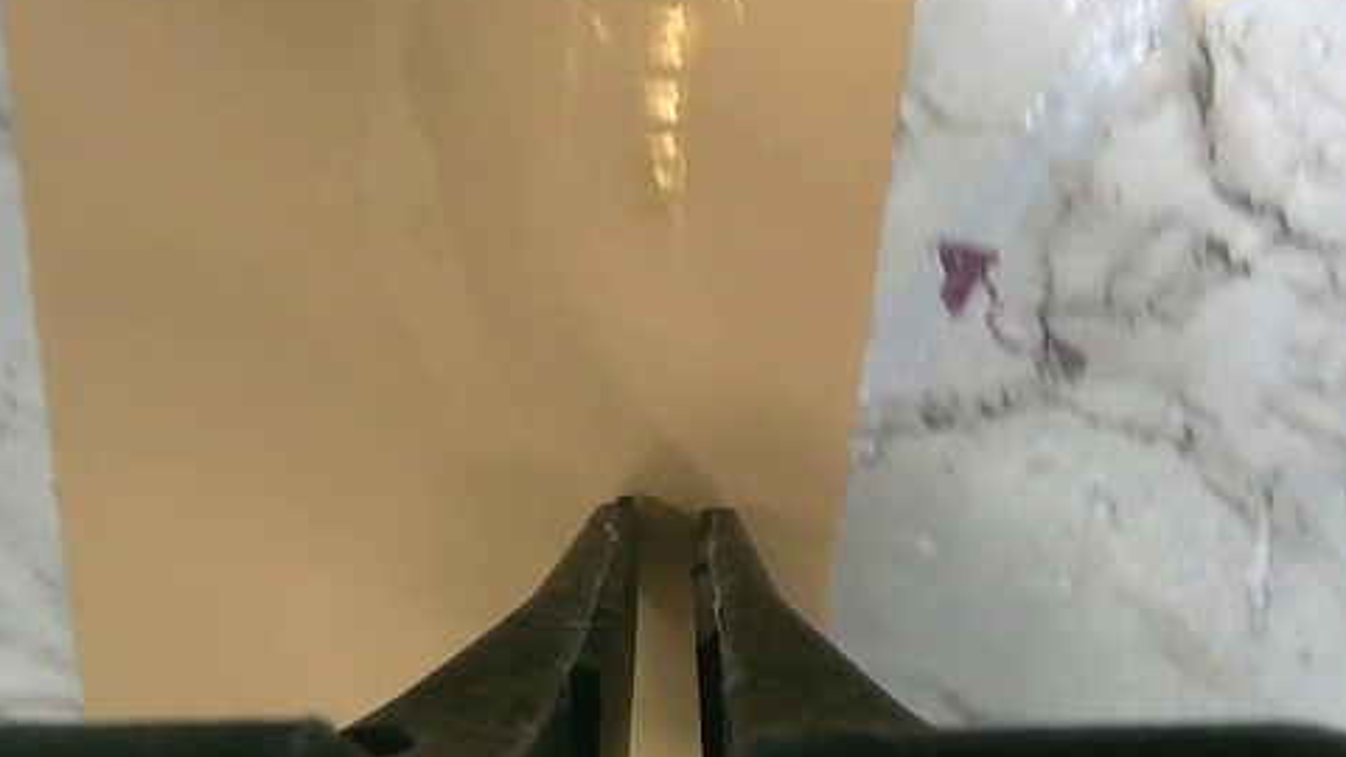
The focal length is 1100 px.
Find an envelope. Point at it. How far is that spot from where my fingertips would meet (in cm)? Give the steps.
Where the fingertips would meet: pixel (677, 536), depth ~ 14.9 cm
Envelope: pixel (461, 46), depth ~ 13.4 cm
Ahead = object depth - fingertip depth = 13.4 - 14.9 = -1.5 cm
Right of the fingertips ~ -2.6 cm
Down from the fingertips ~ -6.2 cm
Total distance = sqrt(ahead**2 + right**2 + down**2) = sqrt((-1.5)**2 + (-2.6)**2 + (-6.2)**2) = 6.9 cm
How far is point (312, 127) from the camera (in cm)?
13.8
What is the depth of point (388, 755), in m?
0.072
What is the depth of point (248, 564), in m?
0.160
